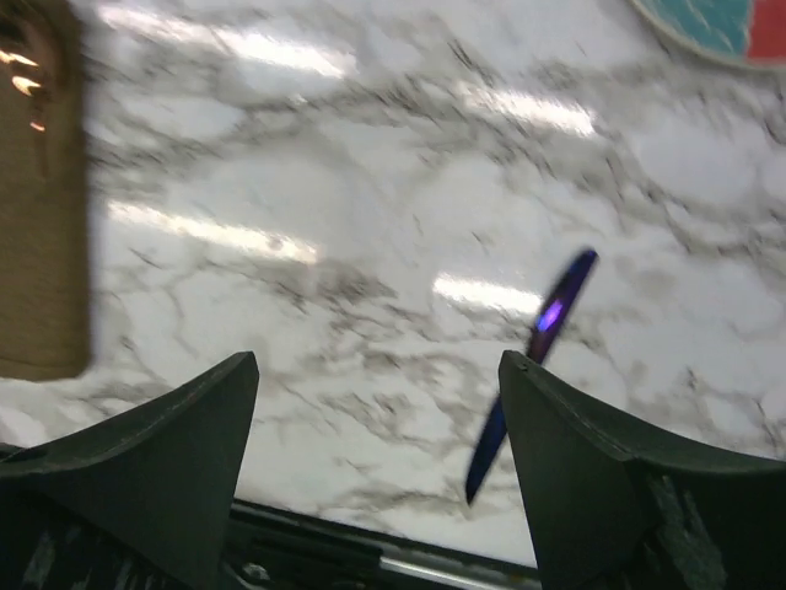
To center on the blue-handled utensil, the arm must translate right.
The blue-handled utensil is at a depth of 31.3 centimetres.
